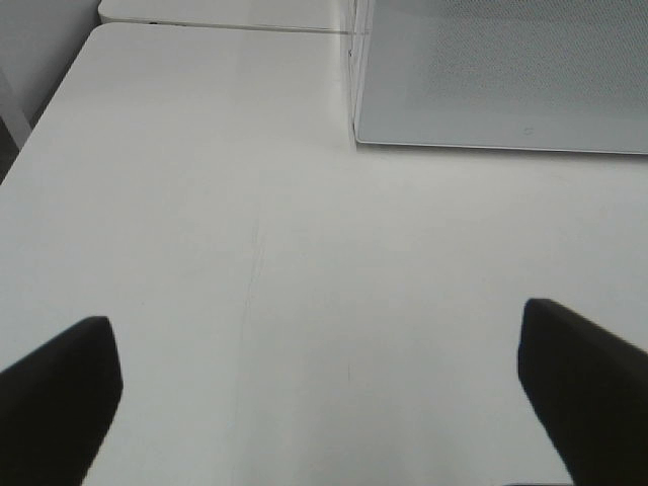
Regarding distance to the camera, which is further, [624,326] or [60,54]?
[60,54]

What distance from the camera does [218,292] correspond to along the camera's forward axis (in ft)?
1.366

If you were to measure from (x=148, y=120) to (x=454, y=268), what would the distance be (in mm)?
367

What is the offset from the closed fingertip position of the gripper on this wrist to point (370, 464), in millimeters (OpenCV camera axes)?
(32, 129, 211)

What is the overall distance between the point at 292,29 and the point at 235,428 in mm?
541

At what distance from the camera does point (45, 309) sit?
0.400 meters

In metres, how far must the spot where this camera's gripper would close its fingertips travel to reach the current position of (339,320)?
0.286

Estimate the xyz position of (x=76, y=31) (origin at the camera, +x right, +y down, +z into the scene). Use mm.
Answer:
(-326, -251, 670)

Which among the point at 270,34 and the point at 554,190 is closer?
the point at 554,190

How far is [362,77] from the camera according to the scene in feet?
1.583

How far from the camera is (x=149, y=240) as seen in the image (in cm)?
45.0

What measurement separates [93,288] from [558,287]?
0.389 meters

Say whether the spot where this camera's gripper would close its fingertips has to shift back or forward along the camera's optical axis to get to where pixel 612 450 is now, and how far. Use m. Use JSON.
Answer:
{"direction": "back", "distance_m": 0.032}

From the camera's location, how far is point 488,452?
0.340 metres

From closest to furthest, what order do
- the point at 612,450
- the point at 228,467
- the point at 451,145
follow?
the point at 612,450 < the point at 228,467 < the point at 451,145

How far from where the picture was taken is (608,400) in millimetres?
90

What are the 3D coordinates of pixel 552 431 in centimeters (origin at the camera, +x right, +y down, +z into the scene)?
(5.0, 4.6, 10.9)

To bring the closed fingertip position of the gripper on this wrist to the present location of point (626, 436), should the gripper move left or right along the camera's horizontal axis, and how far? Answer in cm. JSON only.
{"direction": "right", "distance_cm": 5.1}

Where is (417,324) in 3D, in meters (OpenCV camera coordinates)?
(0.077, 0.083, 0.403)

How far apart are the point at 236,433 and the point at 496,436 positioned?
17.8 cm

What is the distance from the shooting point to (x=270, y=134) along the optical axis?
0.553 meters

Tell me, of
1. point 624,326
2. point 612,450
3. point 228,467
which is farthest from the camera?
point 624,326

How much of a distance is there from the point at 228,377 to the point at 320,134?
0.290 m

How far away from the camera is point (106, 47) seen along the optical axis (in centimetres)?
65.6

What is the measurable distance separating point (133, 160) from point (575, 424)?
495 mm

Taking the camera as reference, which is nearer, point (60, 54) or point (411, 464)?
point (411, 464)

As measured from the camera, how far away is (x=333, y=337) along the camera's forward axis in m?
0.392
